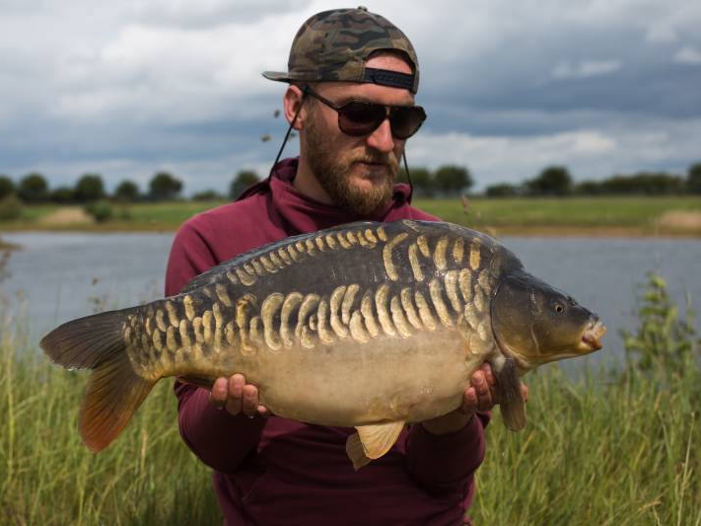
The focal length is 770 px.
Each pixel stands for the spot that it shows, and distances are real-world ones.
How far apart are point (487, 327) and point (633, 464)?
1.67m

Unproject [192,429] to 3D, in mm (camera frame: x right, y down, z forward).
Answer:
(-412, 436, 2013)

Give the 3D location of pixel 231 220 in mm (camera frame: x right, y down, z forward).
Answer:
(-354, -126, 2286)

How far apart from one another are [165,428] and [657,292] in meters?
2.69

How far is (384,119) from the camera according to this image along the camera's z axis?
219 centimetres

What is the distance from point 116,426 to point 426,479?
32.9 inches

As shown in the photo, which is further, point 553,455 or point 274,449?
point 553,455

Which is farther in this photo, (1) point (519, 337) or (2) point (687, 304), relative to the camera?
(2) point (687, 304)

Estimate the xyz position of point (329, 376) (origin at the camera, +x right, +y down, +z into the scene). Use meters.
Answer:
(-0.04, 0.24, 1.62)

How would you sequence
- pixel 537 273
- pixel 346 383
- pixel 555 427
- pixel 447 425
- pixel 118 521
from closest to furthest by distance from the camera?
pixel 346 383 < pixel 447 425 < pixel 118 521 < pixel 555 427 < pixel 537 273

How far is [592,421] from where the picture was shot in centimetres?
331

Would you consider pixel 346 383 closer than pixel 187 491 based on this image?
Yes

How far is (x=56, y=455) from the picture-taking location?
10.3 ft

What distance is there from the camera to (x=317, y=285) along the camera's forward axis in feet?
5.42

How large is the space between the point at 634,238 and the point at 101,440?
27.4 meters

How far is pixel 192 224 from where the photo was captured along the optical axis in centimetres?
226

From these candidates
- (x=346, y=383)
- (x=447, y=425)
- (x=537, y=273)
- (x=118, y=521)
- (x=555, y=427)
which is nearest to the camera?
(x=346, y=383)

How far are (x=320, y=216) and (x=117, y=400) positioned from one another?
0.84 m

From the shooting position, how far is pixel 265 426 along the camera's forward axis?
2.13 meters

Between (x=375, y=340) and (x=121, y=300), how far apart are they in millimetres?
4212

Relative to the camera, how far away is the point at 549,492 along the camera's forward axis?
9.54ft

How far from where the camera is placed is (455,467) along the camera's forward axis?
204 centimetres

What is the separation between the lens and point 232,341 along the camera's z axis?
164cm
